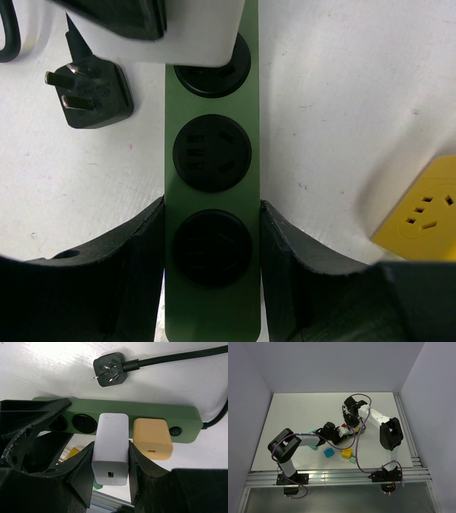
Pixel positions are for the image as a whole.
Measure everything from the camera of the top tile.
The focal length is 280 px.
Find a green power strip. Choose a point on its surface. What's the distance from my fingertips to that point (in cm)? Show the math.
Where the fingertips would meet: at (216, 206), depth: about 14.9 cm
Green power strip: at (212, 314), depth: about 13.1 cm
Ahead = object depth - fingertip depth = 13.1 - 14.9 = -1.8 cm
Right of the fingertips: about -0.1 cm
Down from the fingertips: about 4.9 cm
Distance = sqrt(ahead^2 + right^2 + down^2) = sqrt((-1.8)^2 + (-0.1)^2 + 4.9^2) = 5.2 cm
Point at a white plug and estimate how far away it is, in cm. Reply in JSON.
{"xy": [192, 36], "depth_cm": 8.4}
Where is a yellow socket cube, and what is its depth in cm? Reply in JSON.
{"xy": [421, 213], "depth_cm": 12.7}
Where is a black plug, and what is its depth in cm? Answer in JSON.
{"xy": [88, 92], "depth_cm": 15.0}
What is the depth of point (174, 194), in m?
0.132
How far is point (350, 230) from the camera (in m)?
0.154
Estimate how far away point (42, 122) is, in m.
0.173
